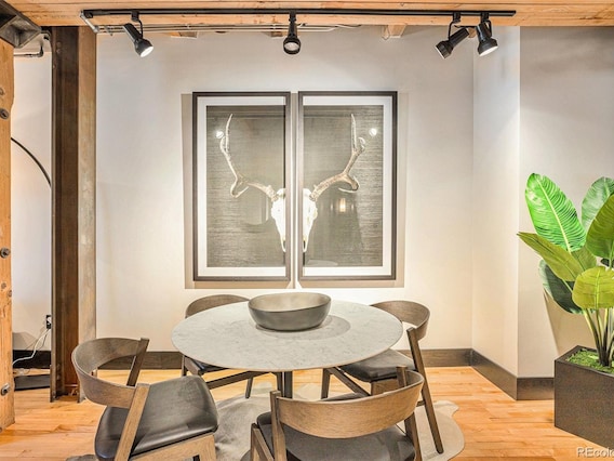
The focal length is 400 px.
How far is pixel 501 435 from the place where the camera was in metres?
2.28

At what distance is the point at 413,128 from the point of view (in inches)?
128

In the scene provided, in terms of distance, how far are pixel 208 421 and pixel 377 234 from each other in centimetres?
208

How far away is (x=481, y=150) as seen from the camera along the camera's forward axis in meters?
3.14

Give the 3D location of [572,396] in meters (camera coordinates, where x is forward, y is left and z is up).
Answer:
(2.28, -1.51, -0.94)

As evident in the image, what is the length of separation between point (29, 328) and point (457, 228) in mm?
3608

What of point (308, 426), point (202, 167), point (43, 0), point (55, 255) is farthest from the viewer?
point (202, 167)

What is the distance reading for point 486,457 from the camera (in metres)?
2.08

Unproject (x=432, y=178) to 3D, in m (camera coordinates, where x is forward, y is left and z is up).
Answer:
(3.27, -1.03, 0.43)

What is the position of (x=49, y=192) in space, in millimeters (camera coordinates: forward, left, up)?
(3208, 2106, 313)

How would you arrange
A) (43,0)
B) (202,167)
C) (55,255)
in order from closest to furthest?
(43,0) < (55,255) < (202,167)

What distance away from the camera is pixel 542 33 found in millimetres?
2691

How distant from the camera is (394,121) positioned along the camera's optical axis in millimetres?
3202

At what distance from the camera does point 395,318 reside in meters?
2.00

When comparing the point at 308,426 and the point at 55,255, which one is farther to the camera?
the point at 55,255

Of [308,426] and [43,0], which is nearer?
[308,426]

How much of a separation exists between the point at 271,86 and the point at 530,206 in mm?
2080

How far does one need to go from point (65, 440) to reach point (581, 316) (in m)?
3.30

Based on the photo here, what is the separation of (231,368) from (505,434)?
1801 mm

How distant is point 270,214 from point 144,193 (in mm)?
1042

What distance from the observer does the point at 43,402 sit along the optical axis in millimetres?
2656

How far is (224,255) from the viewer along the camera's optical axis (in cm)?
320

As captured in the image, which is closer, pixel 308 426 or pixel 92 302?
pixel 308 426
